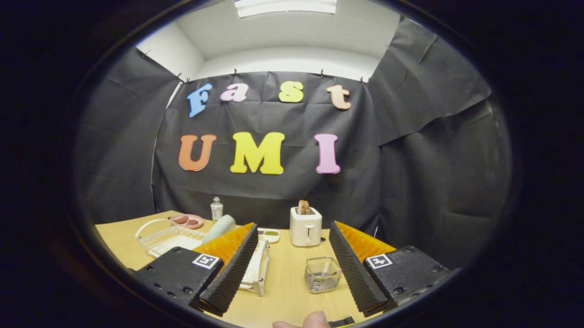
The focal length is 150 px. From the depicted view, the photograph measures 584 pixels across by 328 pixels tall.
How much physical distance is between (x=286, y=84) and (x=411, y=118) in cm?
87.6

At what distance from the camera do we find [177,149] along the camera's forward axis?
813 millimetres

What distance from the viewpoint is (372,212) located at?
84.0cm

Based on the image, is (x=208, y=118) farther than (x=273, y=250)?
Yes

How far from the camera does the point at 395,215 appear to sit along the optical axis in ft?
2.173

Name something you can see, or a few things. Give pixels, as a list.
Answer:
- dish rack [255, 269]

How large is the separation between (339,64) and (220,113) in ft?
3.888

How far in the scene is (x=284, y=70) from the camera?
0.963 meters

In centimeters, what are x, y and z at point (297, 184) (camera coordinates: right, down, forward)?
(0.6, 11.6, 86.4)

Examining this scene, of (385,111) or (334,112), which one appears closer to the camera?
(385,111)

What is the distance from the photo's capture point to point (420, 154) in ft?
1.652

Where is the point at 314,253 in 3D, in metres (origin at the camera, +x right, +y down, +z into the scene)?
(0.071, 0.383, 0.469)

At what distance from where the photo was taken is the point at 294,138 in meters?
0.898

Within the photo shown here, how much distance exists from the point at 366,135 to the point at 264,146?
2.207 feet

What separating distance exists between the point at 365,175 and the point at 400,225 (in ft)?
1.425

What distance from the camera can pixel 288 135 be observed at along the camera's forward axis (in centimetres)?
89.5

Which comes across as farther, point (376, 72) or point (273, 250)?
point (376, 72)

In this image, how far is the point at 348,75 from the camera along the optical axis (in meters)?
0.973
